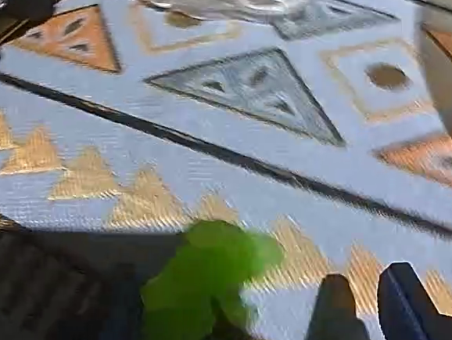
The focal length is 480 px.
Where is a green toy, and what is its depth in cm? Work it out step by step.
Location: (218, 256)
Opposite edges: (167, 263), (246, 327)
Apparent size = √((246 − 167)² + (327 − 263)²) = 102 px
Real size ≈ 3.0 cm
Distance from the camera = focal length × real size ÷ apparent size = 480 × 3.0 ÷ 102 = 14.1 cm
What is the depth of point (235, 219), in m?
0.156
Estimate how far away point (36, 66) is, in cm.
19.9
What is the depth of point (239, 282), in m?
0.142
